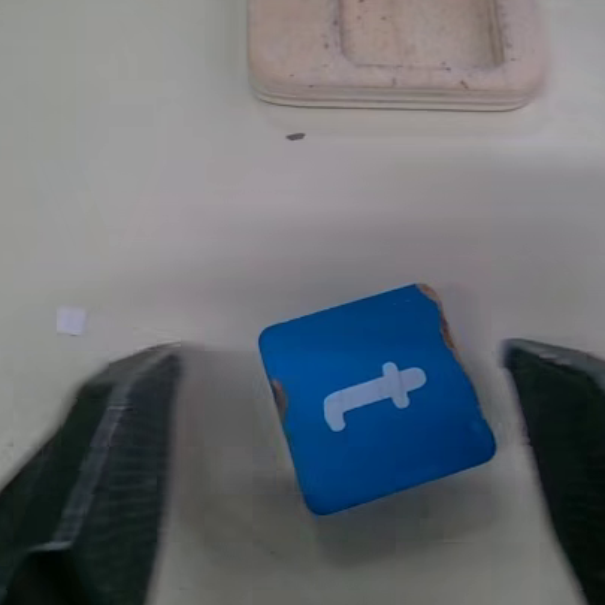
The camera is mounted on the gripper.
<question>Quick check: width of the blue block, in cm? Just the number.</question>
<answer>3</answer>
